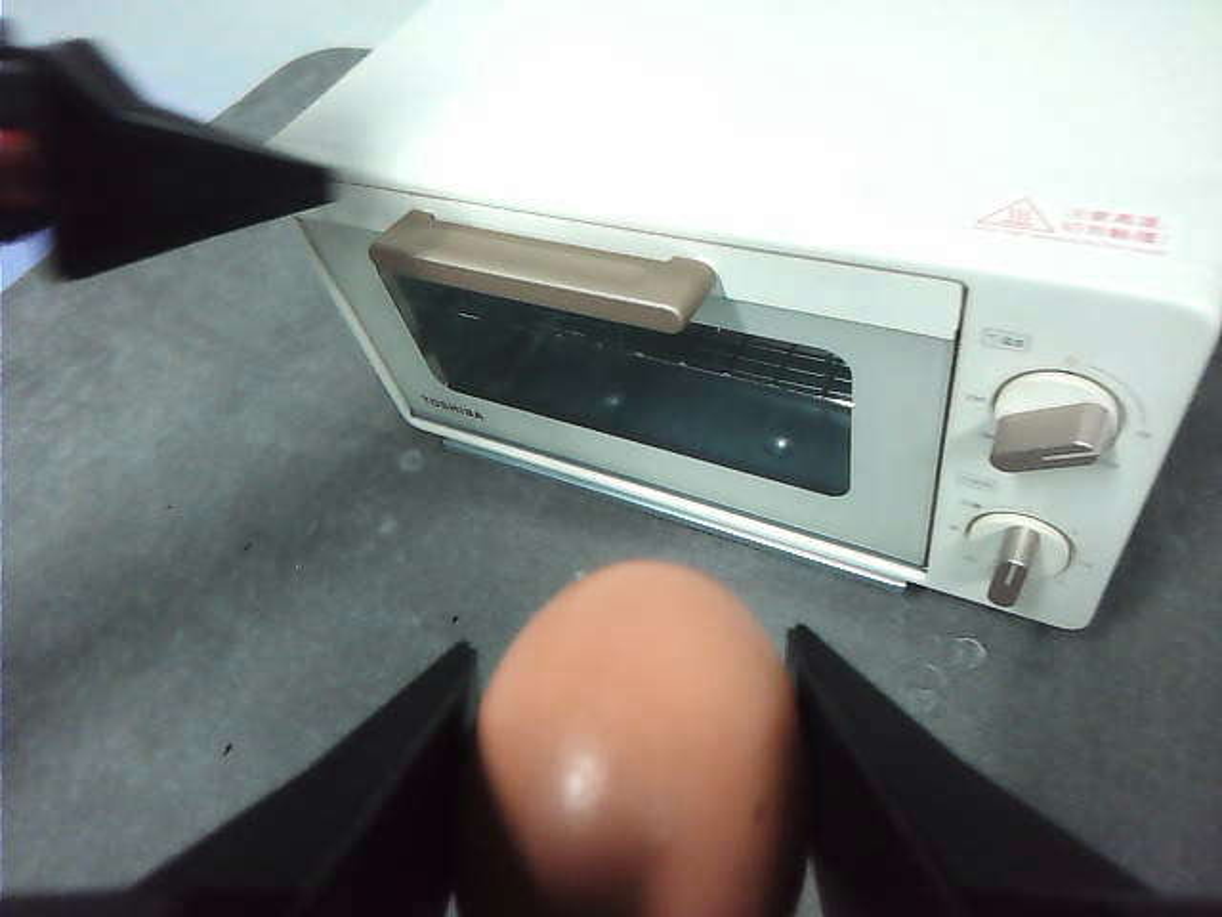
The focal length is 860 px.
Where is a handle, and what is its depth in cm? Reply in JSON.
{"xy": [652, 295], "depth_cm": 28.0}
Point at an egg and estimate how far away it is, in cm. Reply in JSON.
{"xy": [638, 774], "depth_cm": 8.6}
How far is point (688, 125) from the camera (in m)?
0.314
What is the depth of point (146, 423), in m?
0.576
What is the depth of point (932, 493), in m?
0.329
